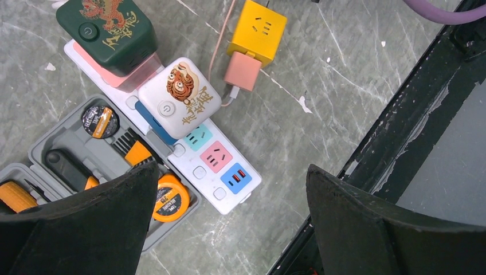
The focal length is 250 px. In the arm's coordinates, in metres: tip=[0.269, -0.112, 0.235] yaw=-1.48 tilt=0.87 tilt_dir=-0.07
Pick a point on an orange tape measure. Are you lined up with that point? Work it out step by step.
Orange tape measure: at (172, 194)
Where the gripper would land, going straight down: (212, 146)
Gap right in the picture ≈ -0.053 m
Gap up in the picture ≈ -0.065 m
Picture right, in the arm's axes = (cos(yaw), sin(yaw)) = (cos(-1.48), sin(-1.48)) = (0.091, -0.996)
Picture up, in the arm's axes = (-sin(yaw), cos(yaw)) = (0.996, 0.091)
Move = gap right * picture right + gap up * picture up = -0.053 * (0.091, -0.996) + (-0.065) * (0.996, 0.091) = (-0.070, 0.047) m
Goal = tip + move = (0.269, -0.112) + (-0.070, 0.047) = (0.199, -0.065) m
Length of the move = sqrt((-0.070)^2 + 0.047^2) = 0.084 m
Lined up (within 0.02 m)? 0.084 >= 0.02, so no
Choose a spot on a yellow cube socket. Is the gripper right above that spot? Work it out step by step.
Yellow cube socket: at (258, 31)
Where the gripper would land, going straight down: (212, 146)
Gap right in the picture ≈ 0.056 m
Gap up in the picture ≈ 0.148 m
Picture right, in the arm's axes = (cos(yaw), sin(yaw)) = (cos(-1.48), sin(-1.48)) = (0.091, -0.996)
Picture up, in the arm's axes = (-sin(yaw), cos(yaw)) = (0.996, 0.091)
Move = gap right * picture right + gap up * picture up = 0.056 * (0.091, -0.996) + 0.148 * (0.996, 0.091) = (0.153, -0.042) m
Goal = tip + move = (0.269, -0.112) + (0.153, -0.042) = (0.422, -0.154) m
Length of the move = sqrt(0.153^2 + (-0.042)^2) = 0.159 m
Lined up (within 0.02 m)? 0.159 >= 0.02, so no
